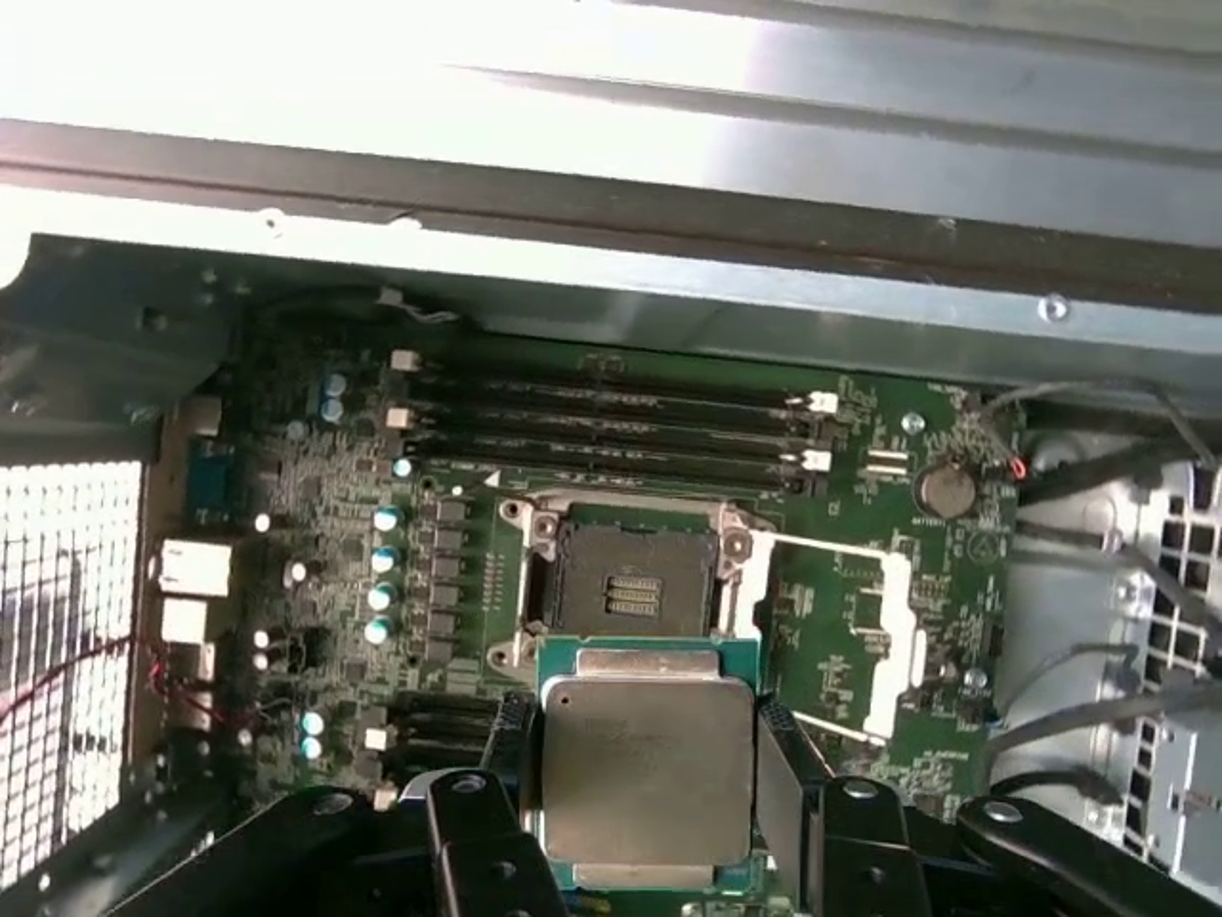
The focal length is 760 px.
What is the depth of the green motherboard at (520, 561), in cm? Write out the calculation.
Actual span ≈ 28.2 cm
Opposite edges: (256, 555), (1003, 574)
Span in pixels = √((1003 - 256)² + (574 - 555)²) = 747 px
Depth = focal length × actual span / span in pixels = 760 × 28.2 / 747 = 28.7 cm
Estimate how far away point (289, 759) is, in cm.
28.5
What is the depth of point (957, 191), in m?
0.304
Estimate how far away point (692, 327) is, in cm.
22.7
